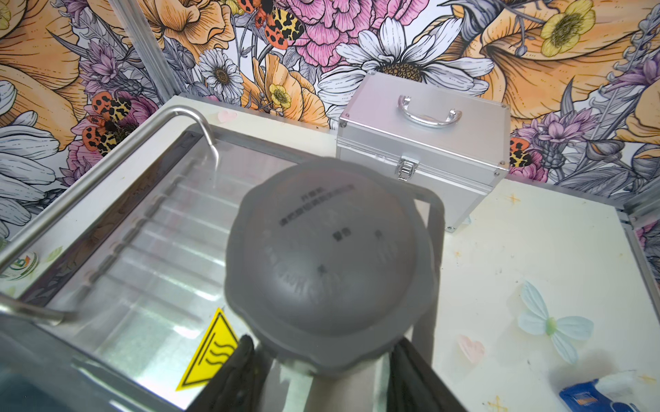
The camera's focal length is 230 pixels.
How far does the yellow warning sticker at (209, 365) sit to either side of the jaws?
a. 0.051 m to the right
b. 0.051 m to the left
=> b. 0.051 m to the left
